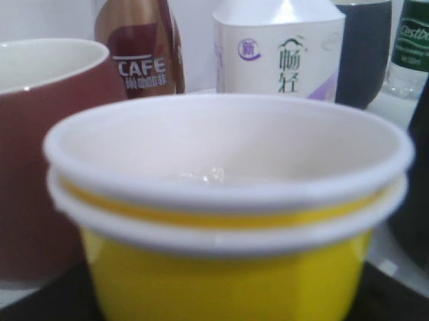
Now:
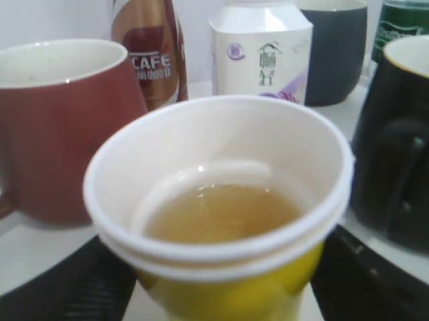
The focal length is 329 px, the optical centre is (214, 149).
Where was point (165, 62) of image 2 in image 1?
[159, 67]
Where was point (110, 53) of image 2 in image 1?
[87, 53]
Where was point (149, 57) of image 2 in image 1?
[139, 61]
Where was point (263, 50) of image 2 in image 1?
[284, 47]
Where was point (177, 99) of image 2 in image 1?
hidden
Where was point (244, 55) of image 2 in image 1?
[259, 54]
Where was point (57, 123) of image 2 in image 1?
[5, 149]
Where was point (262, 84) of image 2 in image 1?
[282, 91]
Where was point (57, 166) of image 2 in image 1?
[9, 208]
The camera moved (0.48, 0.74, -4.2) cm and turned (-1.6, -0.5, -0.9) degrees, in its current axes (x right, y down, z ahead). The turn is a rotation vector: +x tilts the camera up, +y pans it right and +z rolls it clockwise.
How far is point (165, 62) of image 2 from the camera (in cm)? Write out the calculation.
Same point in image 1: (159, 67)
Lens distortion: small
With the camera's turn undone = (159, 67) rotated by (1.6, 0.5, 0.9) degrees = (163, 56)
Shift in y = 56 - 62 = -6 px, too small to triangulate
Depth ~ 25.1 cm
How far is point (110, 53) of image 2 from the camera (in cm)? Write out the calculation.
Same point in image 1: (87, 53)
Lens distortion: small
With the camera's turn undone = (87, 53) rotated by (1.6, 0.5, 0.9) degrees = (91, 41)
Shift in x = 91 - 110 = -19 px
Pixels from centre = 91 - 214 = -123 px
Depth = (focal length * move right - pixels from centre * move ahead) / shift = (329 * 0.48 - (-123) * (-4.2)) / (-19) = (157.92 - 516.6) / (-19) = -358.68 / (-19) = 18.9 cm
